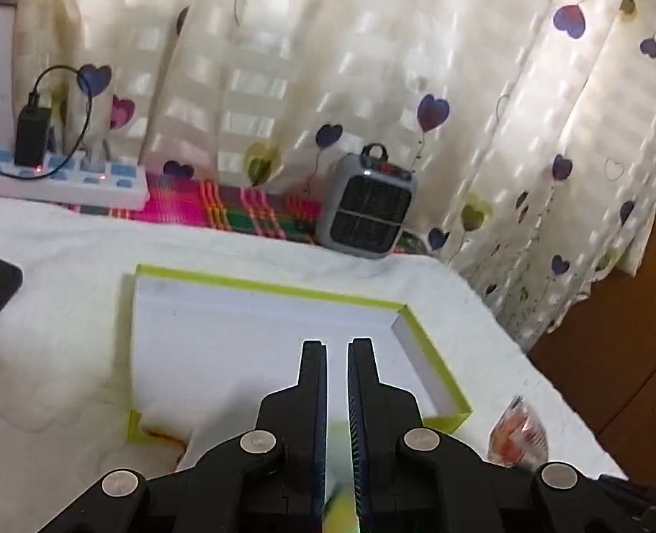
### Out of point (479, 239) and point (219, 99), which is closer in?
point (219, 99)

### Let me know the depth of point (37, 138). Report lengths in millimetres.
411

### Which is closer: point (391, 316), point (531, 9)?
point (391, 316)

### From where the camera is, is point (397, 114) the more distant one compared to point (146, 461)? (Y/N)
Y

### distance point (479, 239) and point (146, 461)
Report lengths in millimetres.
786

